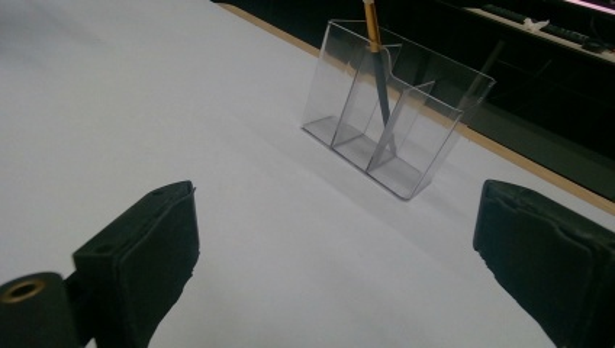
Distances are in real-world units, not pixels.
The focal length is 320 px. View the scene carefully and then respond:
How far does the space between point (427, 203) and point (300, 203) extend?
11.4 centimetres

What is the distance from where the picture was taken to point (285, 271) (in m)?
0.181

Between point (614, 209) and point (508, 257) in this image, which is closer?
point (508, 257)

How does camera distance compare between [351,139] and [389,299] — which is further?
[351,139]

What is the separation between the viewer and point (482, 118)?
1.568m

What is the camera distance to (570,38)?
3.588 feet

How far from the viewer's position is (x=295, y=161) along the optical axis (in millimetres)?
267

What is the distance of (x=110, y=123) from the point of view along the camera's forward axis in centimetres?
24.4

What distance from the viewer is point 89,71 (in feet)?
0.965

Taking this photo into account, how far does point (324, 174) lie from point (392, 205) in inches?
2.38

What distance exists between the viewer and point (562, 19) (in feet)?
4.062

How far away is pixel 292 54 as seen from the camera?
0.485 meters

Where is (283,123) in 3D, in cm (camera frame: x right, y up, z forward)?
(-2.3, 4.9, 31.2)

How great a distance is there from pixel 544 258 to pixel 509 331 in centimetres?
15.8

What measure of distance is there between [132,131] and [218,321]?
0.167 m

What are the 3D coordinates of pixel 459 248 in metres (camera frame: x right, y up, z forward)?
(0.113, -0.056, 0.233)

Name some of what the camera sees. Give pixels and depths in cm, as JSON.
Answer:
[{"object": "holder", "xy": [390, 109], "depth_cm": 23.9}, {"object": "thin pencil-like stick", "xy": [376, 58], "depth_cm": 23.4}]

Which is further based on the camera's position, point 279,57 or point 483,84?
point 279,57
